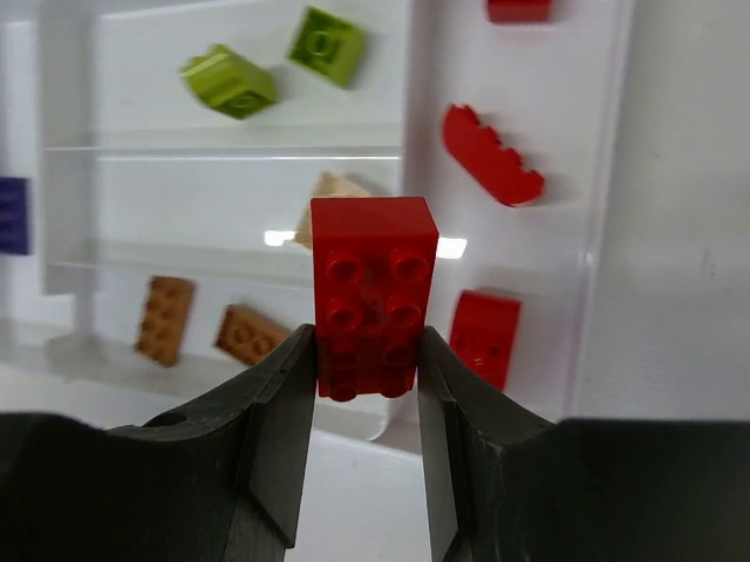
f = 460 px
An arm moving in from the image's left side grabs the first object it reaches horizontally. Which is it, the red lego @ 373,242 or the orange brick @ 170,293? the orange brick
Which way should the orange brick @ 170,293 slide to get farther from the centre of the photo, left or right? left
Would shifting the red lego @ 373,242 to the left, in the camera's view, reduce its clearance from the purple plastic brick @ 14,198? yes
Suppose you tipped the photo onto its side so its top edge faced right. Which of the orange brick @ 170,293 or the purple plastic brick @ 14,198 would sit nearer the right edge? the purple plastic brick
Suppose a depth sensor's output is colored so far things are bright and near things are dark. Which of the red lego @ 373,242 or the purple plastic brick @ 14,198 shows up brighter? the purple plastic brick
